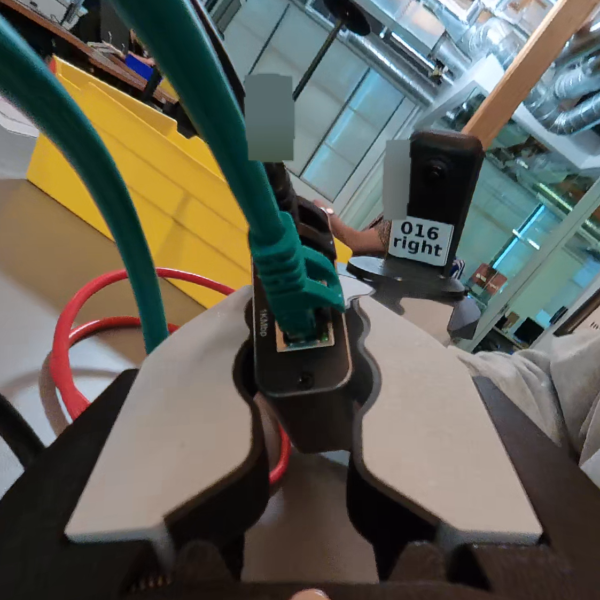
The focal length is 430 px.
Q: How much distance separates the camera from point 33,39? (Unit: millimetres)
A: About 2472 millimetres.
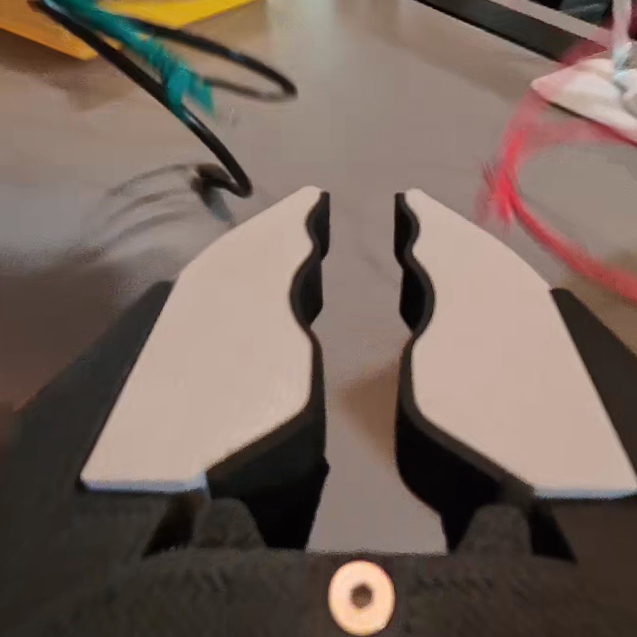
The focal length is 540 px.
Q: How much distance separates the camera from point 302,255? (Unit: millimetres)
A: About 102 millimetres.
